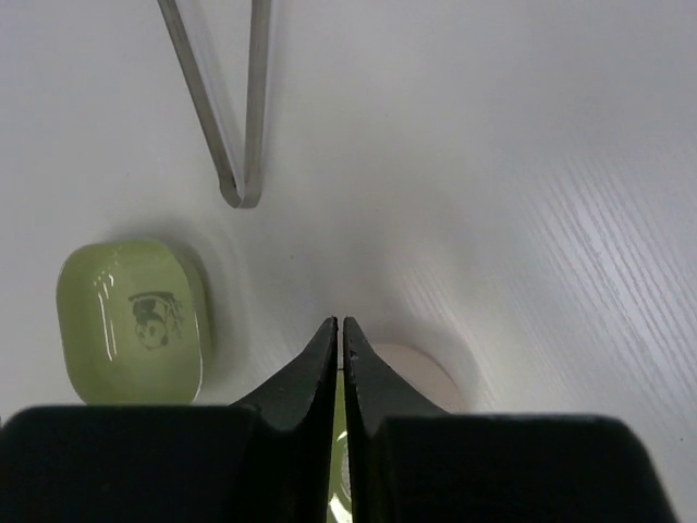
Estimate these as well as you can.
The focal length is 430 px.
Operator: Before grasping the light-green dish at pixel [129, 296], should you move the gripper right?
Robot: no
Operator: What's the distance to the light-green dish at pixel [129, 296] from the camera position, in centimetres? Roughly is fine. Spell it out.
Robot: thirty-seven centimetres
